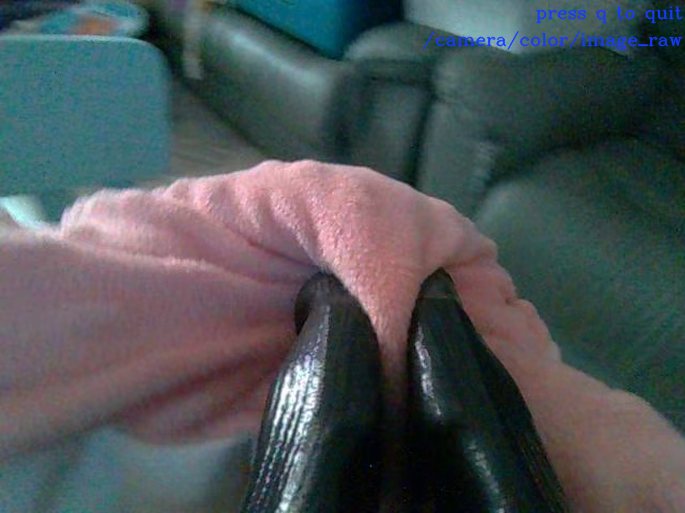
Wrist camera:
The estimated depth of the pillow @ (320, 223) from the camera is 89 millimetres.
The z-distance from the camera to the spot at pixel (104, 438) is 77 millimetres.
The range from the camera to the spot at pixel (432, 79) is 795 millimetres.
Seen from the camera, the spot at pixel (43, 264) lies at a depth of 85 millimetres.
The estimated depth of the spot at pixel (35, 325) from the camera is 78 millimetres.
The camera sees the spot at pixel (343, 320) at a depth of 67 millimetres.
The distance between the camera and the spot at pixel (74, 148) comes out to 543 millimetres.
